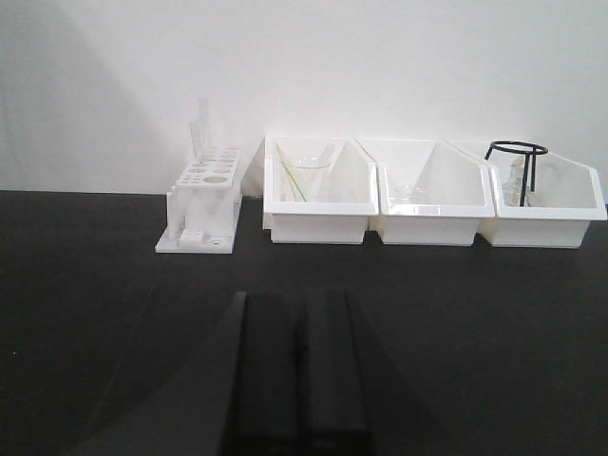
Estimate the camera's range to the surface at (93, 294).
49.8 centimetres.
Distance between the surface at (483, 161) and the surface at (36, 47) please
69.3 centimetres.
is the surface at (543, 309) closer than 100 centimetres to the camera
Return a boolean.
True
